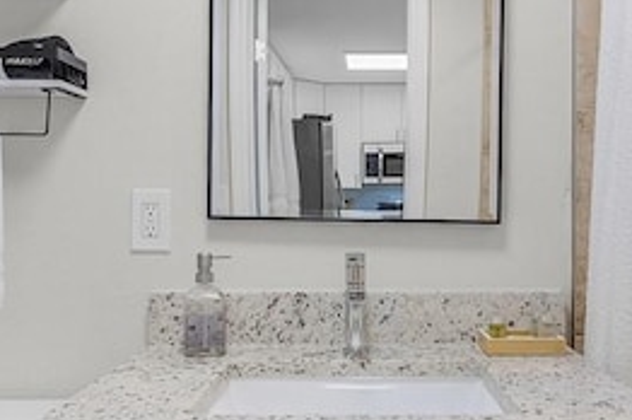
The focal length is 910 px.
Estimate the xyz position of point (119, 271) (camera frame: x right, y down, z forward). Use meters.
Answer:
(-0.39, 0.12, 1.84)

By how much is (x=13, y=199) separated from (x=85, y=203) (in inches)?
5.7

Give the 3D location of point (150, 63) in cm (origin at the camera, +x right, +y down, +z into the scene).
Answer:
(-33, -29, 184)

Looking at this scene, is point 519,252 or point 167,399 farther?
point 519,252

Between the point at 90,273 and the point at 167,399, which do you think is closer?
the point at 167,399

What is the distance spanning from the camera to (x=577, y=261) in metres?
1.79

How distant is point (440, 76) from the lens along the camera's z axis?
5.89 feet

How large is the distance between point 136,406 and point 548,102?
101 cm

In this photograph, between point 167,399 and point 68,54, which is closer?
point 167,399

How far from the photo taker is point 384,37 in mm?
1797

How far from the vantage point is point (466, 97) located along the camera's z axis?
70.8 inches

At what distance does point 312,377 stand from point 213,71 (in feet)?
2.12

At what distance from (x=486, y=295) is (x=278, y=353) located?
1.40 ft

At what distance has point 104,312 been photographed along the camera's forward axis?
6.05 ft

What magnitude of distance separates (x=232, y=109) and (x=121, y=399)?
69 centimetres

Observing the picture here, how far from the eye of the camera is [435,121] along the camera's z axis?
1.80 m

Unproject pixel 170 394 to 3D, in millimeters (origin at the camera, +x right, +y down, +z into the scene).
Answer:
(-220, 280, 1386)

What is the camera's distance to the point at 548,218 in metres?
1.81

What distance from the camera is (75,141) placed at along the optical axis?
6.03 feet

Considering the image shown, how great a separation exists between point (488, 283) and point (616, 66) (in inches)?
19.6

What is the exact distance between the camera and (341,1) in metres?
1.80
